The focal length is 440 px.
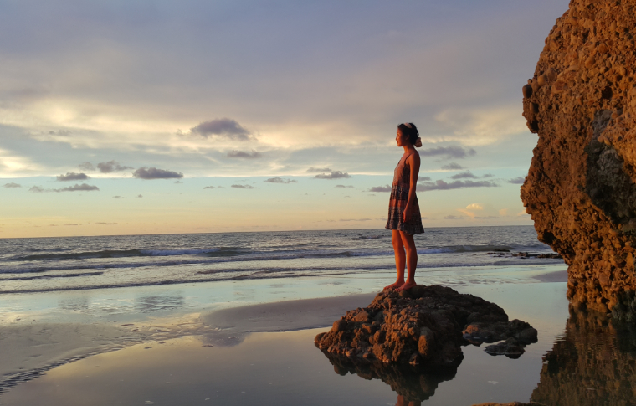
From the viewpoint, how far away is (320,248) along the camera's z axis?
35062 mm

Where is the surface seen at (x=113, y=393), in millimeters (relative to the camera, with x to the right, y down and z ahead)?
(-1540, 1430, 3283)

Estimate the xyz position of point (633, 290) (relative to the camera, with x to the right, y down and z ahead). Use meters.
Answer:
(3.73, 1.03, 5.14)

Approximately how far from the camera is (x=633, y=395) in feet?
9.45

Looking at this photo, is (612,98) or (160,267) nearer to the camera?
(612,98)

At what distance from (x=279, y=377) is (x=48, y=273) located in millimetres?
16506

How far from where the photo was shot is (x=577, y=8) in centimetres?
554

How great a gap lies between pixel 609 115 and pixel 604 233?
142 centimetres

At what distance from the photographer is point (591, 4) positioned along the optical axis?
17.5 ft

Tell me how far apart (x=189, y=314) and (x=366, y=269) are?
1002cm

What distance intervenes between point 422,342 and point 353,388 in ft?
2.87

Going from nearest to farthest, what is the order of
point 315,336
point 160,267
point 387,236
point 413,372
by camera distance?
point 413,372 < point 315,336 < point 160,267 < point 387,236

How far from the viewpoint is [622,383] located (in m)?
3.11

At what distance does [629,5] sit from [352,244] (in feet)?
117

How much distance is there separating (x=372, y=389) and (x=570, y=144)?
4.13 m

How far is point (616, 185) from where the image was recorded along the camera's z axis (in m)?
4.79

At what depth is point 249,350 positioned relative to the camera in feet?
14.7

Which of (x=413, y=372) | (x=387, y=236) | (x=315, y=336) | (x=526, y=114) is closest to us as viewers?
(x=413, y=372)

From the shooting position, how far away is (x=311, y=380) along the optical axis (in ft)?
11.3

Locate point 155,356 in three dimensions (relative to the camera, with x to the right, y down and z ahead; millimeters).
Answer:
(-1612, 1516, 4320)

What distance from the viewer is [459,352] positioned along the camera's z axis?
13.0 feet

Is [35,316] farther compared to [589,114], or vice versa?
[35,316]

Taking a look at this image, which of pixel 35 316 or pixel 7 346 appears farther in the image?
pixel 35 316
